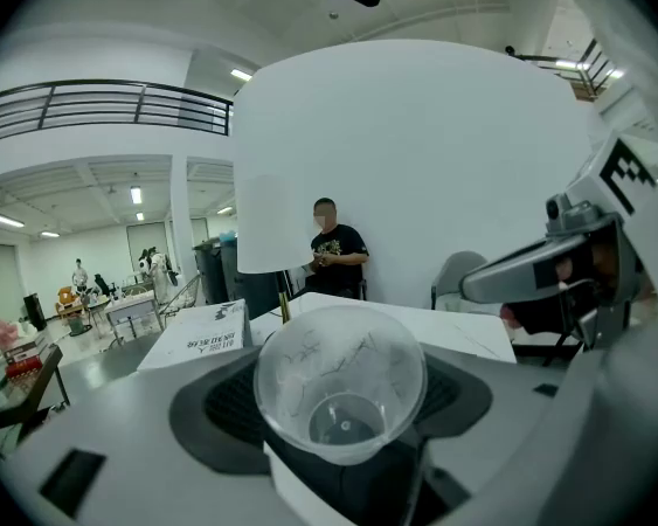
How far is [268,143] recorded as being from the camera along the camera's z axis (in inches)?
74.50

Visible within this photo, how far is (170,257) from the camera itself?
5.072 m

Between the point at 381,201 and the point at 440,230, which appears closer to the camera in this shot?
the point at 440,230

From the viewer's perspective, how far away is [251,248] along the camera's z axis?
0.947 feet

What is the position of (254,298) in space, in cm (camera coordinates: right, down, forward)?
(-58.6, 28.2, 131.3)

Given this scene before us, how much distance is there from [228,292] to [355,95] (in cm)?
214.0

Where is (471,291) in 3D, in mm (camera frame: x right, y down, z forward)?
(117, 25, 121)

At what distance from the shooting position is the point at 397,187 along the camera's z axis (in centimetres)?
119.9

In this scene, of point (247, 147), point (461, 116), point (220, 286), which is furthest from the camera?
point (247, 147)

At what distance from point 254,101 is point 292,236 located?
3.043 metres

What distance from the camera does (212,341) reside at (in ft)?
0.893

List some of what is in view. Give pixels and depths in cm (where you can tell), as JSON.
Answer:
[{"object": "cup", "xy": [339, 392]}, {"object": "person", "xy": [334, 256], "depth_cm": 132.6}]

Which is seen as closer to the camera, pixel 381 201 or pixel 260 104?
pixel 381 201

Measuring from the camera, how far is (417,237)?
1.199 metres

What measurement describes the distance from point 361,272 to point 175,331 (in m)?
1.218

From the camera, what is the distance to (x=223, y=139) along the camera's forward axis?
2282mm

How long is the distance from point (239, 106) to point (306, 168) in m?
2.186

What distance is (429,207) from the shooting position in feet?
3.629
